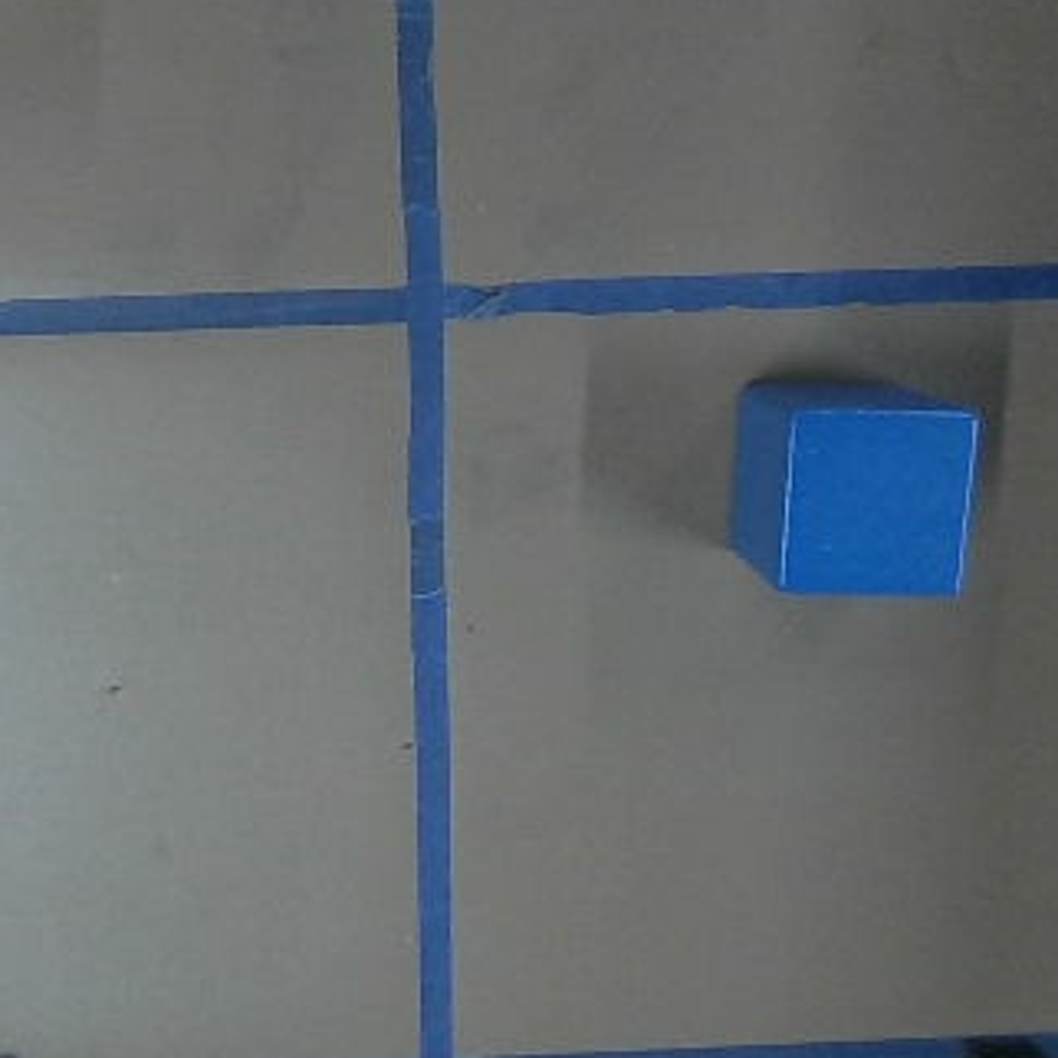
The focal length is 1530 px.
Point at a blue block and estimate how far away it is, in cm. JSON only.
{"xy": [852, 497], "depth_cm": 39.0}
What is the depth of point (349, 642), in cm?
44.7
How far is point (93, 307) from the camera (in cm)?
42.4
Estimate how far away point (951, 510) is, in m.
0.39
